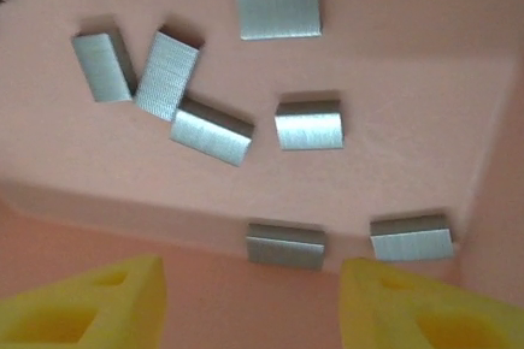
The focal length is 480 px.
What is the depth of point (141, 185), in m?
0.160
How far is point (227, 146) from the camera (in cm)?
13.8
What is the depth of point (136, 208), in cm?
16.7
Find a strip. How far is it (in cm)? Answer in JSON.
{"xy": [274, 244], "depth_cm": 15.5}
